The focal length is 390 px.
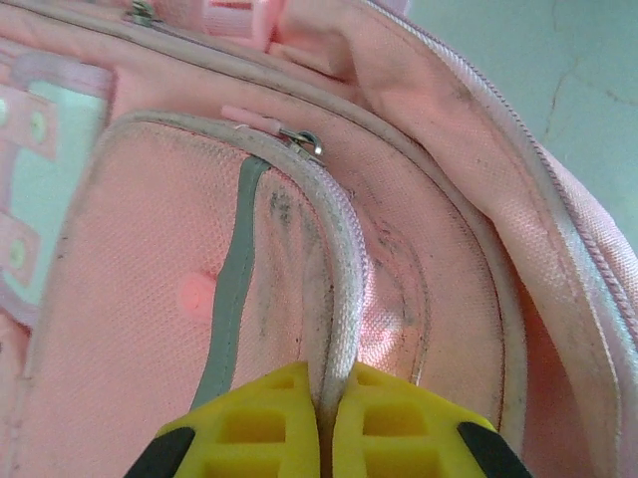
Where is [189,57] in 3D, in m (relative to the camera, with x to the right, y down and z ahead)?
(-0.048, -0.066, 0.143)

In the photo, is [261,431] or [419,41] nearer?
[261,431]

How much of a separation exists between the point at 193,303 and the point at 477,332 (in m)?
0.092

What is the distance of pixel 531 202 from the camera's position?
9.7cm

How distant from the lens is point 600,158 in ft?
0.499

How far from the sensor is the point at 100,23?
6.29 inches

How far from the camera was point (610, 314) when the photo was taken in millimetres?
90

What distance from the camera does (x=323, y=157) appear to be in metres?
0.125

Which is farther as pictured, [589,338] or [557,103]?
[557,103]

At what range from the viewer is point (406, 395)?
0.073 m

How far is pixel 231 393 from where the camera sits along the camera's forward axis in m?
0.075

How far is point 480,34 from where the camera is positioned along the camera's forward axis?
0.170 metres

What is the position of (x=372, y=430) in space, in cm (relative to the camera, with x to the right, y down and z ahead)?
(1.0, 3.5, 7.1)

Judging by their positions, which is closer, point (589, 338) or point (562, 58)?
point (589, 338)

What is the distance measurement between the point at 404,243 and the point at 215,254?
0.061m

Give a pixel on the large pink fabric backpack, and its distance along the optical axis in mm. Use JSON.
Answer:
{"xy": [151, 300], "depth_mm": 144}

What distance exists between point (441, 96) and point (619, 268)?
0.063 meters

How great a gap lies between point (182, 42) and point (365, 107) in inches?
2.94
